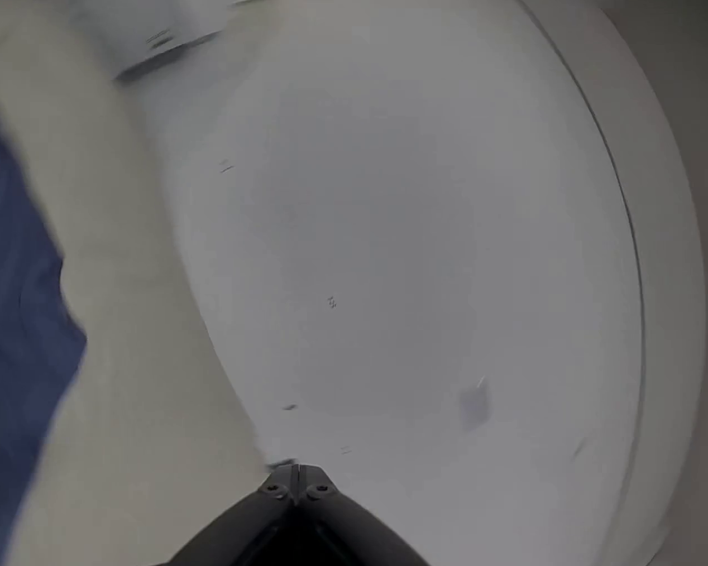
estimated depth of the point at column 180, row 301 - 85.0cm
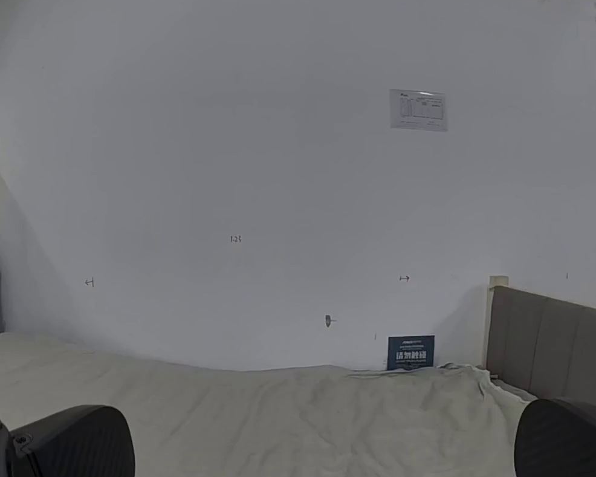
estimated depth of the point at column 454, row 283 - 117.4cm
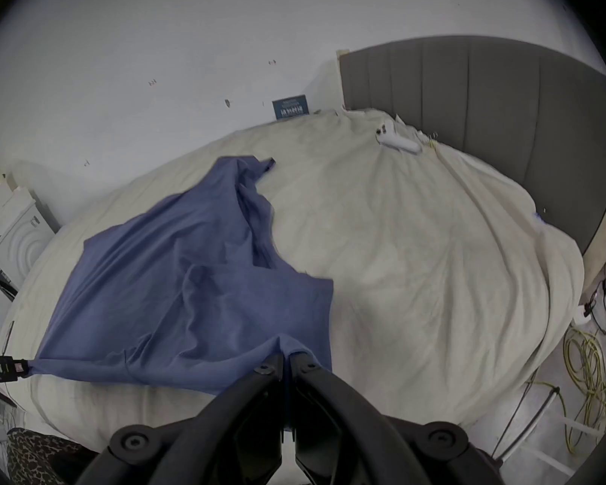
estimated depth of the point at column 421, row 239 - 24.5cm
